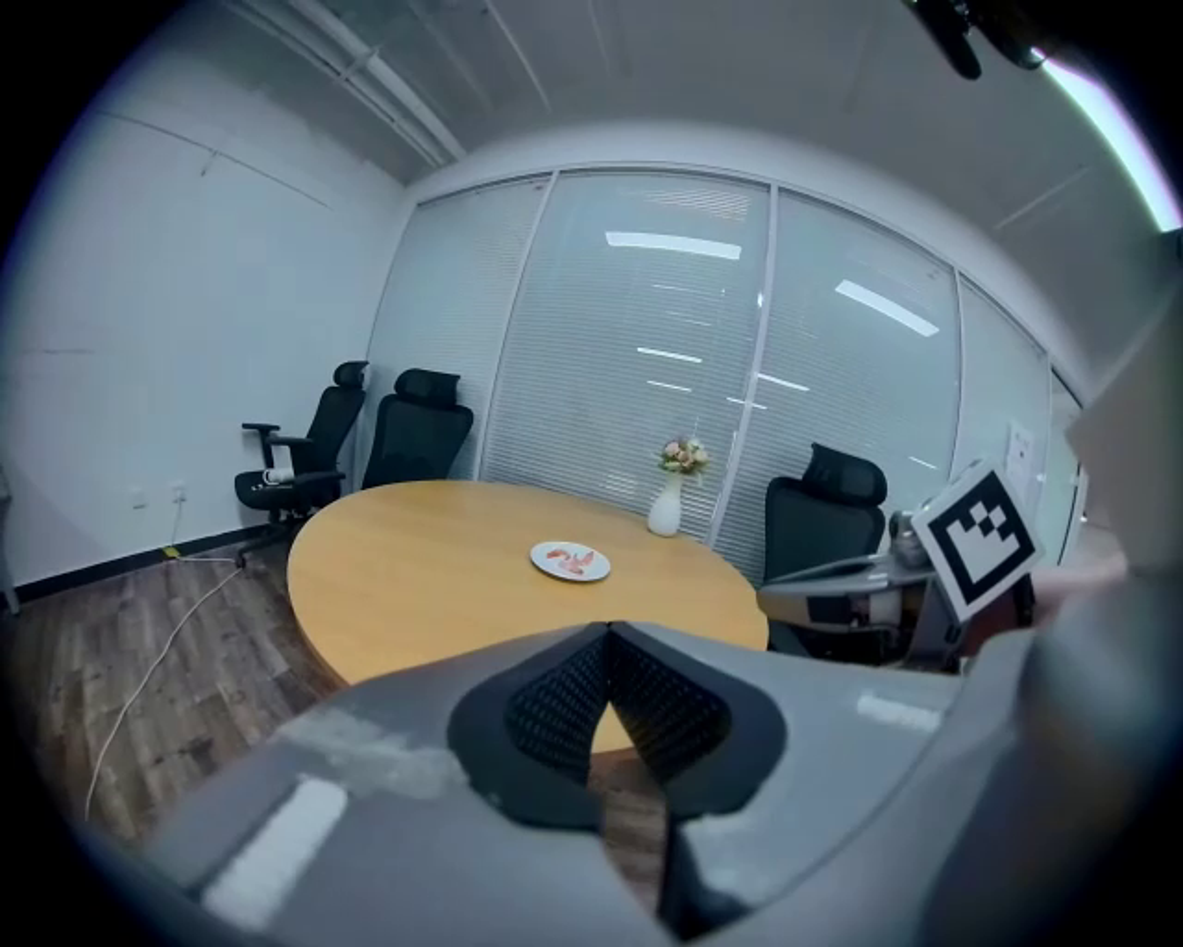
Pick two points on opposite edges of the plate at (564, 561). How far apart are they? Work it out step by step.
Physical size ≈ 15.3 cm
Opposite edges: (529, 554), (609, 567)
Size in pixels = √((609 − 529)² + (567 − 554)²) = 81 px
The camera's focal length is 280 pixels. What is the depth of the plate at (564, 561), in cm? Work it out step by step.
Distance = focal length × physical size ÷ size in pixels = 280 × 15.3 ÷ 81 = 52.9 cm
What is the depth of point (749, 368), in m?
0.934
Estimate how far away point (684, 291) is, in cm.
95.9
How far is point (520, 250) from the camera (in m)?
1.094
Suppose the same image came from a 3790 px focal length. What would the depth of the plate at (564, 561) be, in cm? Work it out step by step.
Distance = focal length × physical size ÷ size in pixels = 3790 × 15.3 ÷ 81 = 715.9 cm
